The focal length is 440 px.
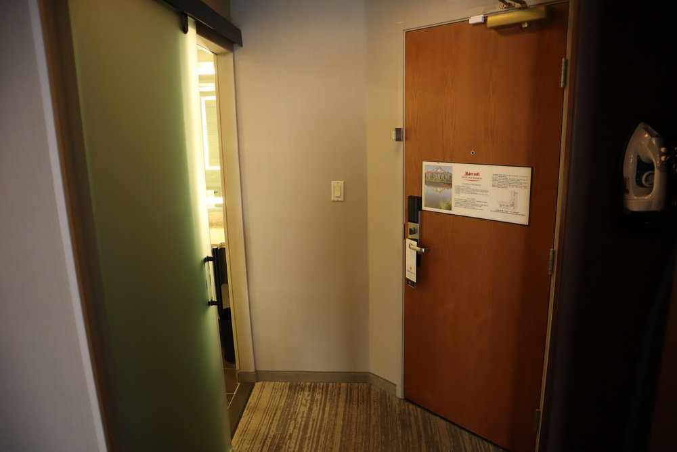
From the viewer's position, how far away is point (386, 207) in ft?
8.38

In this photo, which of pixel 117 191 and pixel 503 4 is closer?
pixel 117 191

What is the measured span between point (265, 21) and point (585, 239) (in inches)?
83.2

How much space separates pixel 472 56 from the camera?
6.77 feet

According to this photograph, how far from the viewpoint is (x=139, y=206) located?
57.2 inches

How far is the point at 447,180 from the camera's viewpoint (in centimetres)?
225

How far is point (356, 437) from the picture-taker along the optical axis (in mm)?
2398

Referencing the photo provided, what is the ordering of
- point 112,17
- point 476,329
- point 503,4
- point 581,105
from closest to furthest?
point 581,105 < point 112,17 < point 503,4 < point 476,329

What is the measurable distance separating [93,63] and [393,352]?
2.17 metres

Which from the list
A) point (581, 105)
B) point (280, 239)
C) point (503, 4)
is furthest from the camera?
point (280, 239)

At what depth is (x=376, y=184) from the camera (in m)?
2.59

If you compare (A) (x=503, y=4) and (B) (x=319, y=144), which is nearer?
(A) (x=503, y=4)

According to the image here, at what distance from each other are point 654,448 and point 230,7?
105 inches

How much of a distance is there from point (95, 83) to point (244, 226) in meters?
1.58

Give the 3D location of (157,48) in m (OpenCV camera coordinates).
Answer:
(-0.65, -0.64, 1.59)

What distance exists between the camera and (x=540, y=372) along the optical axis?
2088mm

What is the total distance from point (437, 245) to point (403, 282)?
0.34 m

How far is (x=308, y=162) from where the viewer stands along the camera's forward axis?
104 inches

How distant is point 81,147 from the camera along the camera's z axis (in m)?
1.17

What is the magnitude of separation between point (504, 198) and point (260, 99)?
1.48 meters

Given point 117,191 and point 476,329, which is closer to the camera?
point 117,191

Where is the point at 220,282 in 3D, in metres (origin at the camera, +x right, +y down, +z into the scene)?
(-0.53, 0.25, 1.98)

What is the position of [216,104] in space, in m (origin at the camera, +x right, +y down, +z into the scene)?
(-0.72, -0.72, 2.62)
